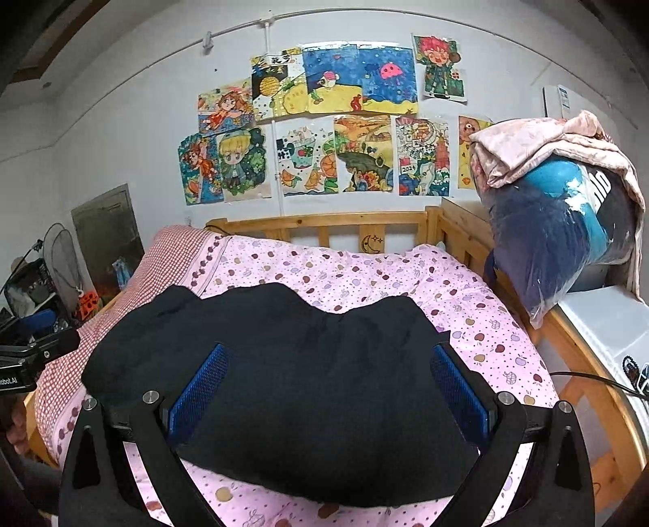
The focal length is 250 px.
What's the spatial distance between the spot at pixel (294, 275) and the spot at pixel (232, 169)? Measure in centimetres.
They're about 78.2 centimetres apart.

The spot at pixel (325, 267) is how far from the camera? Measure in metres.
Estimated at 0.646 metres.

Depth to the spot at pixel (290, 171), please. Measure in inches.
42.3 inches, roughly.

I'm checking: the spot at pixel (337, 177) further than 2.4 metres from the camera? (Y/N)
N.

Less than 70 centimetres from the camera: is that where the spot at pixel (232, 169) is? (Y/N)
N.

